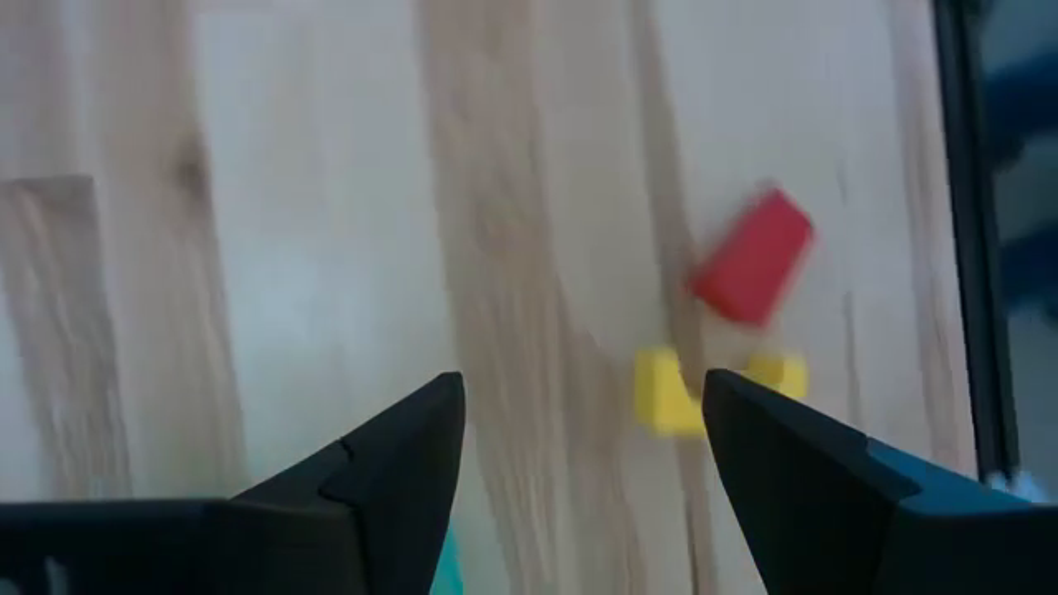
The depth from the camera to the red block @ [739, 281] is 0.215 metres.
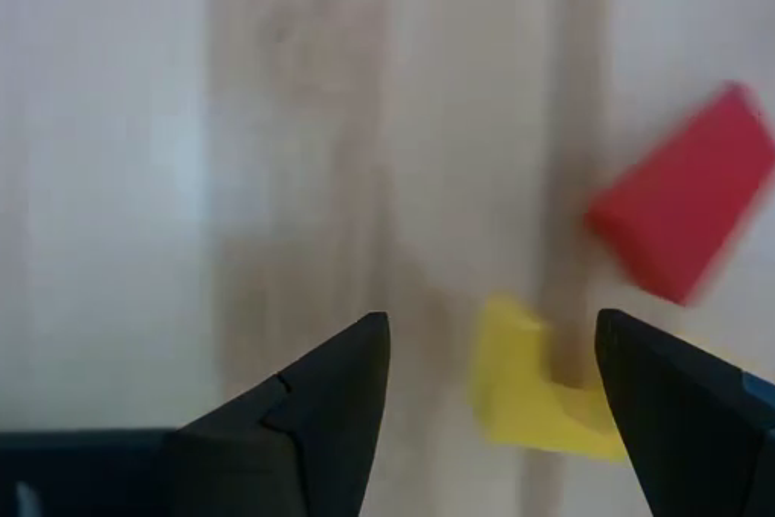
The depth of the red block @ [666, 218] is 0.124 metres.
